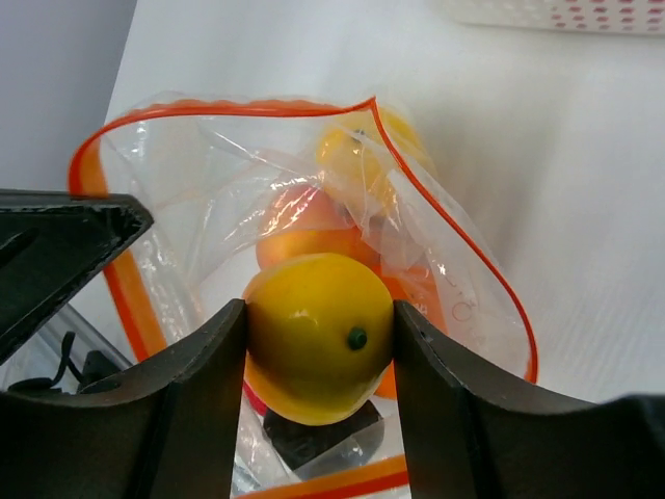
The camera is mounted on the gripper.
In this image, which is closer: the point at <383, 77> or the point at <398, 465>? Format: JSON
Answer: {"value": "point at <398, 465>"}
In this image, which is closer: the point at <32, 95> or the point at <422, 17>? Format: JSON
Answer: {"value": "point at <422, 17>"}
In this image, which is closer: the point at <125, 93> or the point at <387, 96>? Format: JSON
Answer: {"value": "point at <387, 96>"}
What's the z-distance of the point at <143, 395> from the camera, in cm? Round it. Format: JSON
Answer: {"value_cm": 7}
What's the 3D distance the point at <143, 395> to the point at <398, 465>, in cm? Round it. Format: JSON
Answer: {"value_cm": 11}
